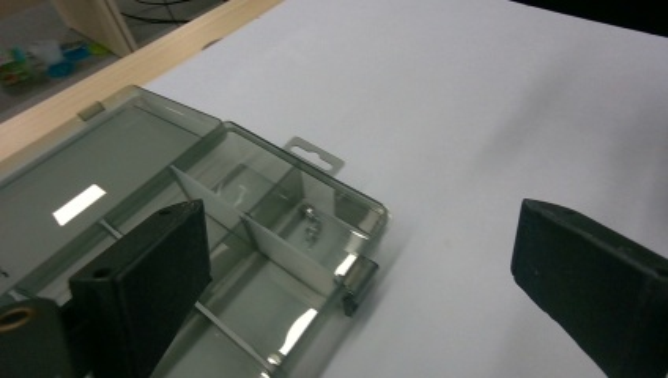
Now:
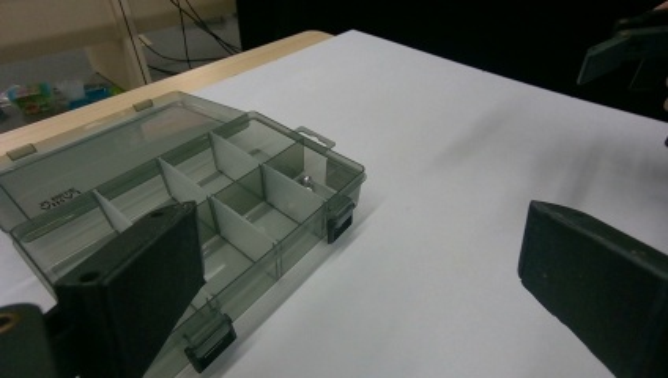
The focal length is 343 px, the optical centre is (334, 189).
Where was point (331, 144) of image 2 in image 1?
[338, 163]
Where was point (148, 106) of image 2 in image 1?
[99, 111]
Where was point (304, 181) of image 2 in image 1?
[307, 214]
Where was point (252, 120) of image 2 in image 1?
[230, 132]
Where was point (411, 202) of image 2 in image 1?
[452, 230]
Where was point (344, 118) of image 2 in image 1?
[352, 102]
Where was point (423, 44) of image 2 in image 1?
out of view
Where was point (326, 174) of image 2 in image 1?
[335, 204]
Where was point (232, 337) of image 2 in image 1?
out of view
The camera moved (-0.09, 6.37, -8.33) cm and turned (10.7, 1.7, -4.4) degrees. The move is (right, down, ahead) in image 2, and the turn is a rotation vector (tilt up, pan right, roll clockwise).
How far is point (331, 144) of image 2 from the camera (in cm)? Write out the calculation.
In image 1: (338, 163)
Lens distortion: small
Without the rotation = (338, 163) rotated by (-10.7, -1.7, 4.4) degrees = (327, 227)
Shift in y = 227 − 144 = 83 px
Pixels from centre = 227 − 189 = 38 px
Depth = (focal length × move down − pixels from centre × move ahead) ÷ shift = (343 × 6.37 − 38 × (-8.33)) ÷ 83 = (2184.91 − (-316.54)) ÷ 83 = 2501.45 ÷ 83 = 30.1 cm
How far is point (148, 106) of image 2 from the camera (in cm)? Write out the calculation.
In image 1: (99, 111)
Lens distortion: small
Without the rotation = (99, 111) rotated by (-10.7, -1.7, 4.4) degrees = (95, 158)
Shift in x = 95 − 148 = -53 px
Pixels from centre = 95 − 334 = -239 px
Depth = (focal length × move right − pixels from centre × move ahead) ÷ shift = (343 × (-0.09) − (-239) × (-8.33)) ÷ (-53) = (-30.87 − 1990.87) ÷ (-53) = -2021.74 ÷ (-53) = 38.1 cm
